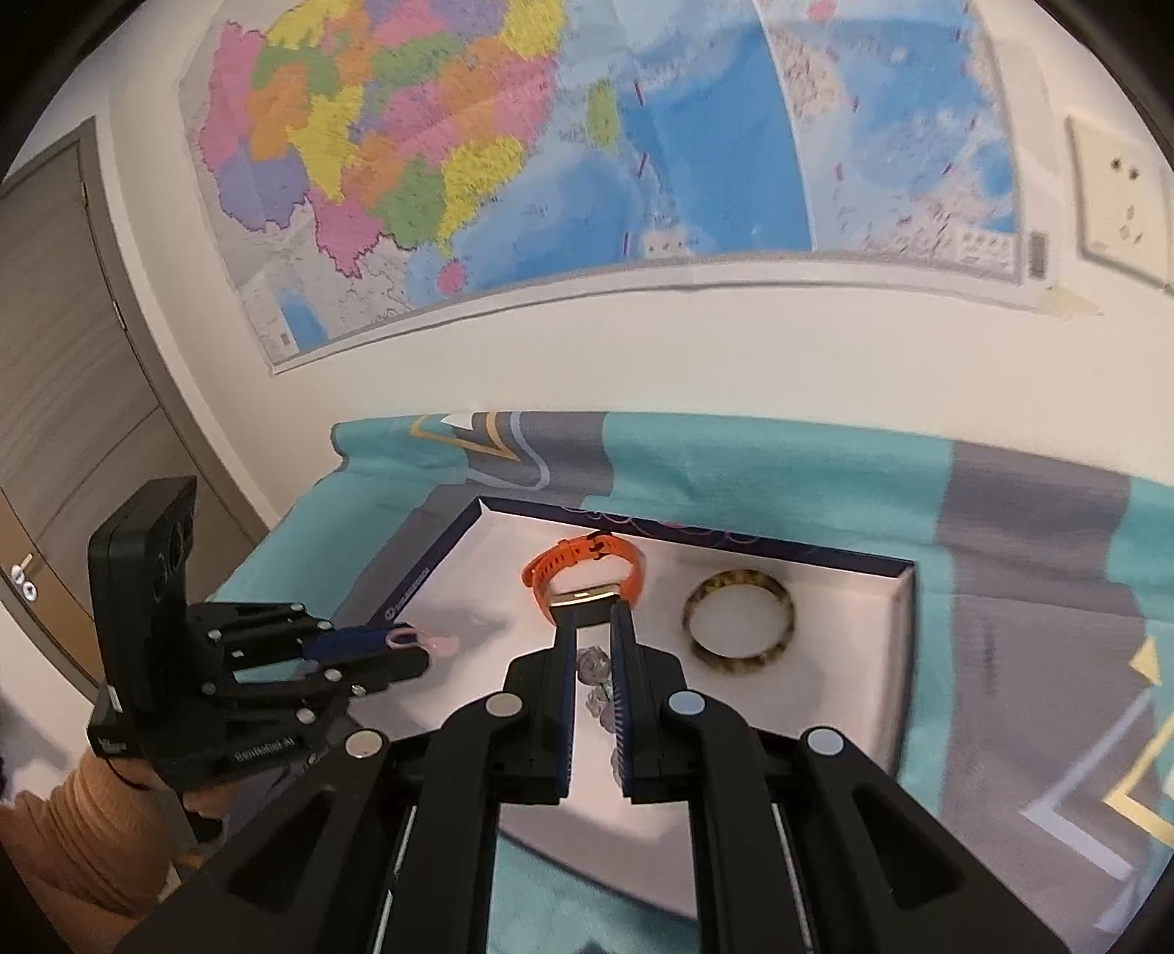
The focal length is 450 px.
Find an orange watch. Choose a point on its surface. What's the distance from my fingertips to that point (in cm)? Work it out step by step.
Where the fingertips would meet: at (594, 631), depth ~ 12.9 cm
Orange watch: at (593, 601), depth ~ 23.5 cm
Forward = object depth - fingertip depth = 23.5 - 12.9 = 10.6 cm
Right of the fingertips ~ 0.0 cm
Down from the fingertips ~ 1.3 cm
Straight-line distance = sqrt(forward**2 + right**2 + down**2) = sqrt(10.6**2 + 0.0**2 + 1.3**2) = 10.7 cm
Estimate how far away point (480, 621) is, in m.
0.277
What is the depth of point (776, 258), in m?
0.215
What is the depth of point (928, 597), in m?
0.192
